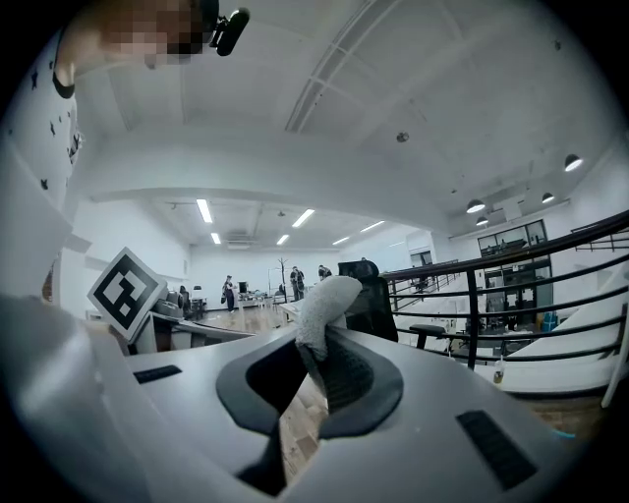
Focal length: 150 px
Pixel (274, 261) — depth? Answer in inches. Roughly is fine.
211 inches
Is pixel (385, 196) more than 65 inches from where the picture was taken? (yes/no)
Yes
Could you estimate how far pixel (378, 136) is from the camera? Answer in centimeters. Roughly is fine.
219 centimeters
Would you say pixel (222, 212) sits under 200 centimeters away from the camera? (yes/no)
No
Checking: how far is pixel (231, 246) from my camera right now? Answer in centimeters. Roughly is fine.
504 centimeters
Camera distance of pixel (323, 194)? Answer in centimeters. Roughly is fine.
211 centimeters
